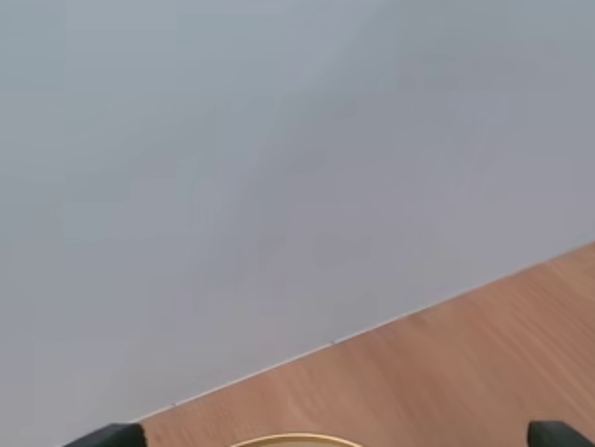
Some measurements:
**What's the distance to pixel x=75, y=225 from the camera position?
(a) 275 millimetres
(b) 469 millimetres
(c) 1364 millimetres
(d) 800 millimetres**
(b) 469 millimetres

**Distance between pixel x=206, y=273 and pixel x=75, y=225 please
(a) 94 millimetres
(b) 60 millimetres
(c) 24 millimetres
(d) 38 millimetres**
(a) 94 millimetres

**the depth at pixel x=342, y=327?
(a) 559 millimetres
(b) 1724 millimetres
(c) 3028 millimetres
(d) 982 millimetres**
(a) 559 millimetres

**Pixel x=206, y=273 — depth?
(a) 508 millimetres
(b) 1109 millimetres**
(a) 508 millimetres

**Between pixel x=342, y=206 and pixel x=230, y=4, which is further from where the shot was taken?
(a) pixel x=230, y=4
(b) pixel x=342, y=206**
(b) pixel x=342, y=206

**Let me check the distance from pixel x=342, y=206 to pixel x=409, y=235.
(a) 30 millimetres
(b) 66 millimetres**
(b) 66 millimetres

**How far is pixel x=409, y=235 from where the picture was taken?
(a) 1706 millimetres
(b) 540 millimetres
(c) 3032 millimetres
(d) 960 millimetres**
(b) 540 millimetres

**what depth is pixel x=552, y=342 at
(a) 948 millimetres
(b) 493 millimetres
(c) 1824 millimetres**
(b) 493 millimetres

